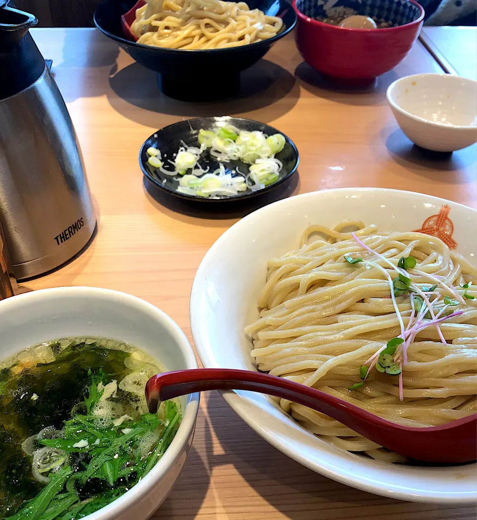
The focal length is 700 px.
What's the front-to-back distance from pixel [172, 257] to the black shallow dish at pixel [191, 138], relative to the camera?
9.0 cm
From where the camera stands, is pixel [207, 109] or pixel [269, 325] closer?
pixel [269, 325]
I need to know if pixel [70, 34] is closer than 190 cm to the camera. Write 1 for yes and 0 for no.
1
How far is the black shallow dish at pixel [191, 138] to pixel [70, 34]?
29.4 cm
